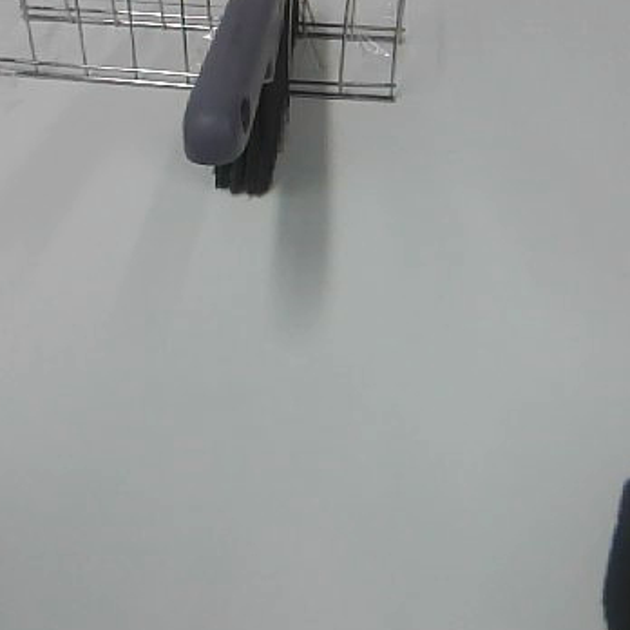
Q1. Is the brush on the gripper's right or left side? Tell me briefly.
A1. Left, that's it.

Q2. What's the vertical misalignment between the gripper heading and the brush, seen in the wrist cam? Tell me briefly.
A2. 3.0 cm up in the tool frame.

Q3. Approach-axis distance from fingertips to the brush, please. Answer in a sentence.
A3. I'd say 36.3 cm.

